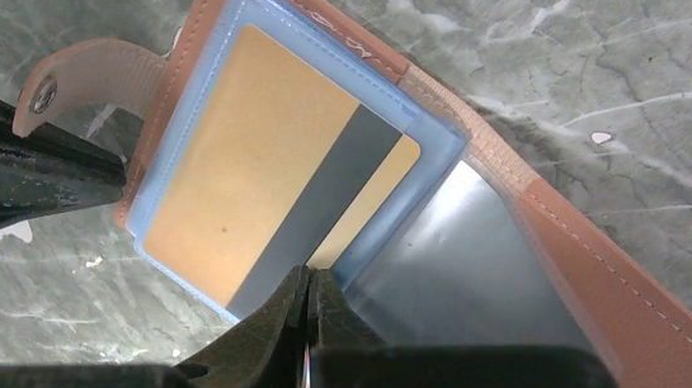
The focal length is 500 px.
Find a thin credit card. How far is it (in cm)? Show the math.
Position in the image: (288, 165)
Edge pixels: (192, 133), (347, 244)
Size in the image = √((347 - 192)² + (244 - 133)²) = 191 px
True size ≈ 5.3 cm
Depth = focal length × true size / size in the image = 500 × 5.3 / 191 = 13.9 cm
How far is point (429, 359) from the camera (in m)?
0.034
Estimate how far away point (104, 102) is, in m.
0.152
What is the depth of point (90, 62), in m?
0.134
